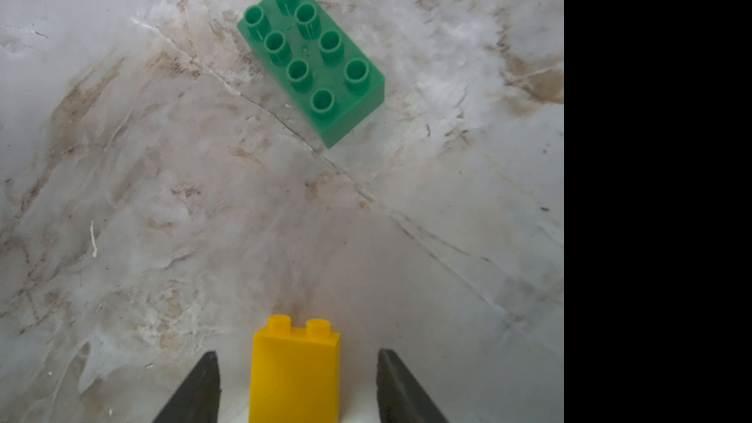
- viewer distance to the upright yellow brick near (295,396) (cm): 11.1
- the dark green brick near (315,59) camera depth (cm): 12.4
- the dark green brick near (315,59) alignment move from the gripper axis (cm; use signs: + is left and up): [-0.5, 7.7]
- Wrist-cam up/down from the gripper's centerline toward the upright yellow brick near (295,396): down
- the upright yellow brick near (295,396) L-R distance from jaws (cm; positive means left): 0.2
